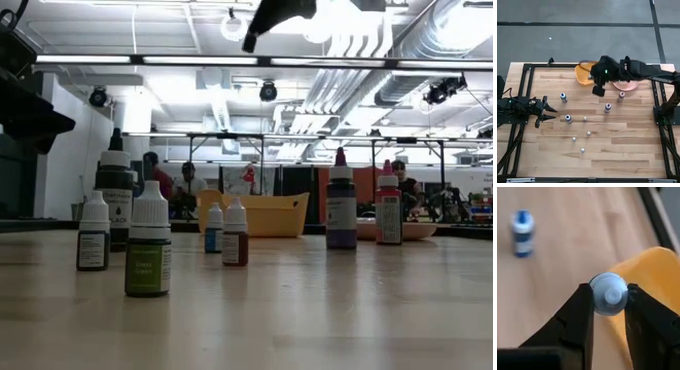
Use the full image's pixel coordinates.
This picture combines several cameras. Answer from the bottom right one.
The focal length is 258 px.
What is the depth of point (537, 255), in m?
0.44
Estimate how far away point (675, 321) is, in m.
0.07
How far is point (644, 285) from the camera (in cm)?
45.7
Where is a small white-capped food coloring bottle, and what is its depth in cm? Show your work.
Pixel: (607, 295)
Edges: (605, 272), (614, 315)
Span in pixels = √((614 - 605)² + (315 - 272)²) = 44 px
Real span ≈ 1.9 cm
Distance = focal length × real span / span in pixels = 258 × 1.9 / 44 = 11.1 cm
